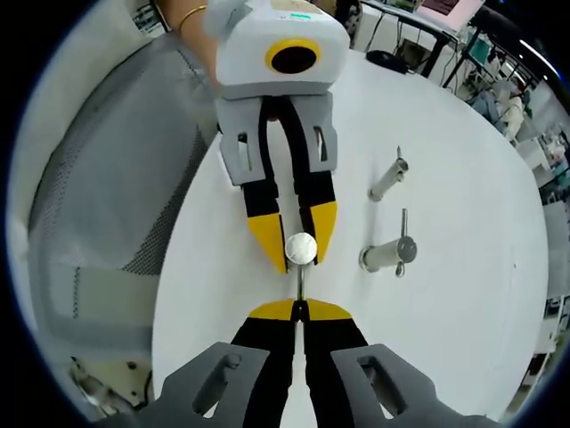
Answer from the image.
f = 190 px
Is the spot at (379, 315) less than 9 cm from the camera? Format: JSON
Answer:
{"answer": false}
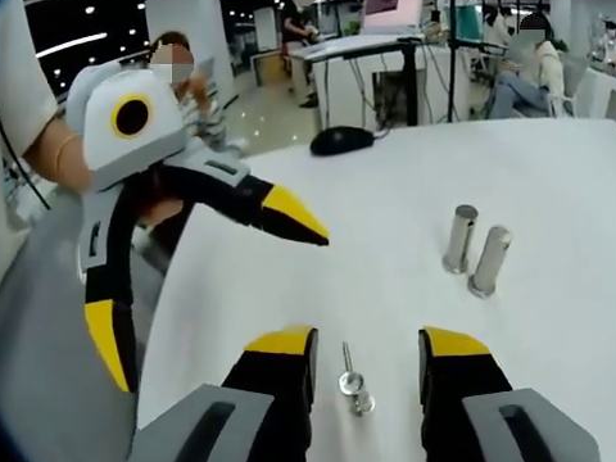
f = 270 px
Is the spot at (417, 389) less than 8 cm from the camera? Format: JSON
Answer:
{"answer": false}
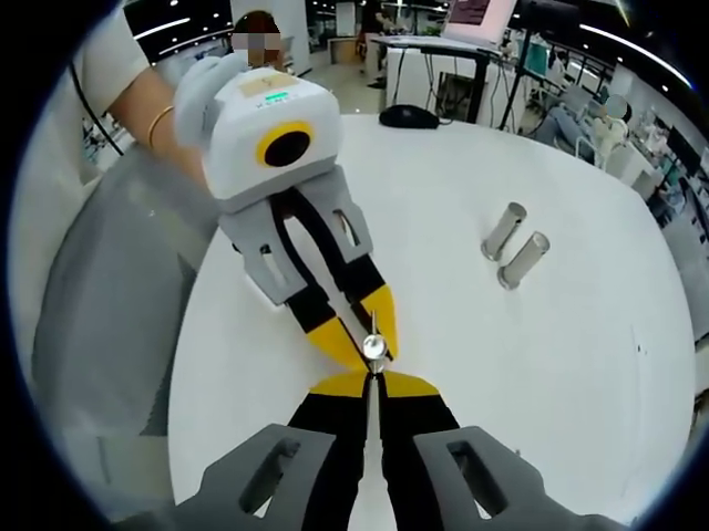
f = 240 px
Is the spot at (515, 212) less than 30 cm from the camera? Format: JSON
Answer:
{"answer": true}
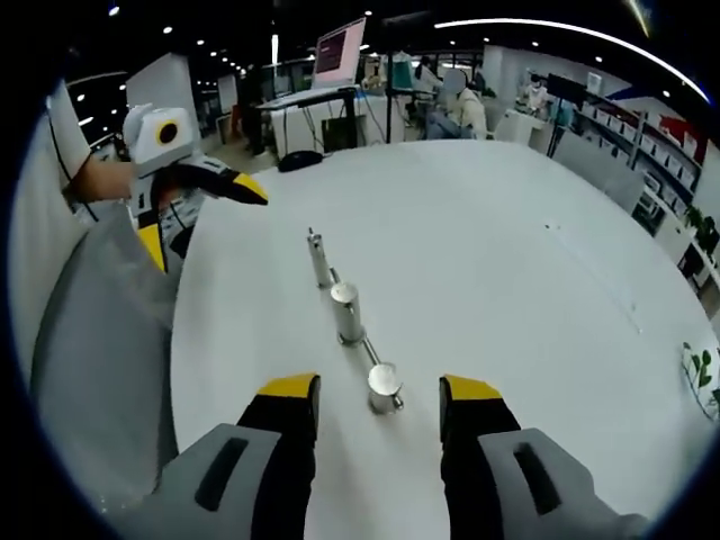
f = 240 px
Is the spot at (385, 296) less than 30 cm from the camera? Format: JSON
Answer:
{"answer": true}
